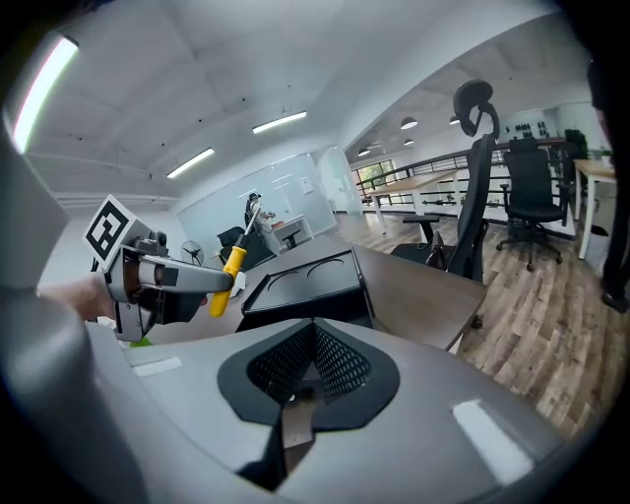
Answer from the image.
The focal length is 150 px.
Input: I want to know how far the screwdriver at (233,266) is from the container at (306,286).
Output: roughly 0.5 feet
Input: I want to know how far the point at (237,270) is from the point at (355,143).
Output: roughly 15.4 feet
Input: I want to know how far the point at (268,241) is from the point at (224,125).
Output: roughly 9.9 feet
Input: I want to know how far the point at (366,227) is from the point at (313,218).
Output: roughly 5.0 feet
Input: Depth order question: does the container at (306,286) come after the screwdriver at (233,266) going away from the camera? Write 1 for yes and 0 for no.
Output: 1
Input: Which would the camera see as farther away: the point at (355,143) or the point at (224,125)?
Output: the point at (355,143)
